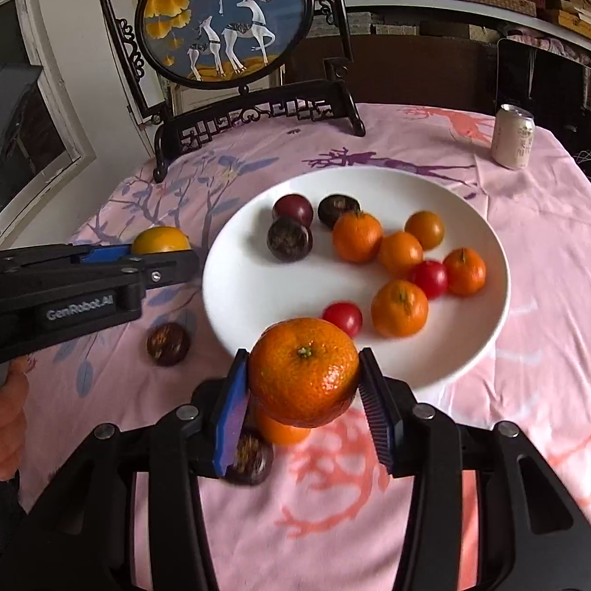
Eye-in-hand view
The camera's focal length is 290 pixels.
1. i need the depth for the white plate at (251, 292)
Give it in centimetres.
about 25 cm
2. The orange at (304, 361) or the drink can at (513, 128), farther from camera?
the drink can
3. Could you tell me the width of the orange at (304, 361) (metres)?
about 0.04 m
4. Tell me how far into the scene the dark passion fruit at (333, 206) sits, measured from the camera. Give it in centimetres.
about 28 cm
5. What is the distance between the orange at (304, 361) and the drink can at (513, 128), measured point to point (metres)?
about 0.42 m
